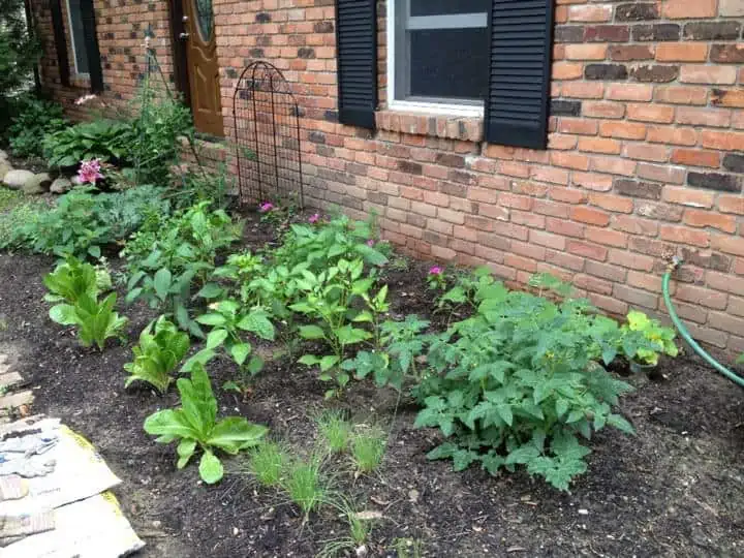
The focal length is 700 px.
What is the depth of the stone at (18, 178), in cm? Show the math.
Opposite edges: (3, 175), (31, 178)
True size ≈ 30.1 cm
Apparent size = sqrt((31 - 3)^2 + (178 - 175)^2) = 28 px
Depth = focal length * true size / apparent size = 700 * 30.1 / 28 = 752.5 cm
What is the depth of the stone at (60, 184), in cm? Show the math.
Opposite edges: (49, 186), (72, 186)
True size ≈ 22.8 cm
Apparent size = 72 - 49 = 23 px
Depth = focal length * true size / apparent size = 700 * 22.8 / 23 = 693.9 cm
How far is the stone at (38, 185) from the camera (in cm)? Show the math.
Opposite edges: (22, 186), (51, 181)
True size ≈ 31.1 cm
Apparent size = sqrt((51 - 22)^2 + (186 - 181)^2) = 29 px
Depth = focal length * true size / apparent size = 700 * 31.1 / 29 = 750.7 cm
